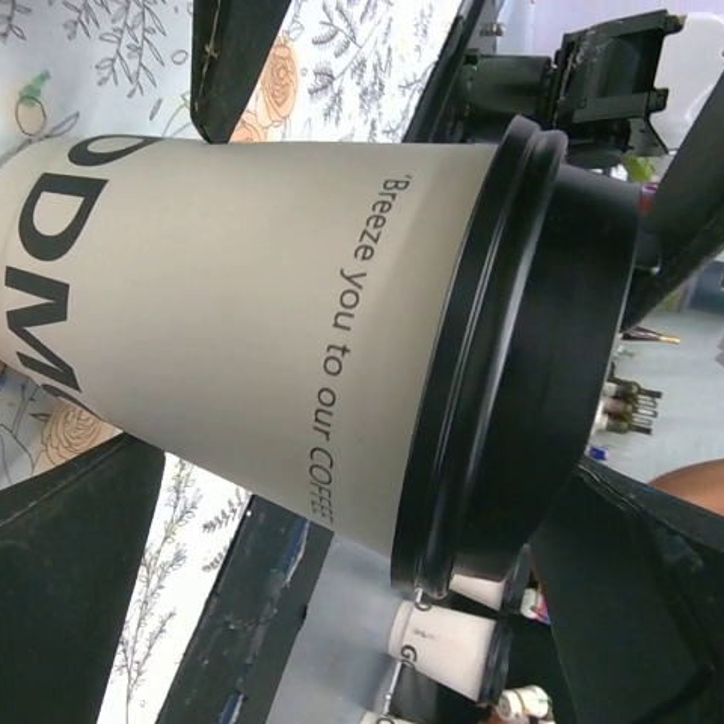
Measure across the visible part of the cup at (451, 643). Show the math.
True size ≈ 7.3 cm
Endpoints: (440, 682), (460, 612)
Size in pixels = √((460 - 440)² + (682 - 612)²) = 73 px
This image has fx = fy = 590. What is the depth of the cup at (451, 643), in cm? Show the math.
Depth = focal length · true size / size in pixels = 590 · 7.3 / 73 = 59.0 cm
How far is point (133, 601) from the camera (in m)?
0.206
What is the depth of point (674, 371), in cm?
262.9
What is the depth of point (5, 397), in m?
0.143
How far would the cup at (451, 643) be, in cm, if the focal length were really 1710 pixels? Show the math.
Depth = focal length · true size / size in pixels = 1710 · 7.3 / 73 = 171.0 cm
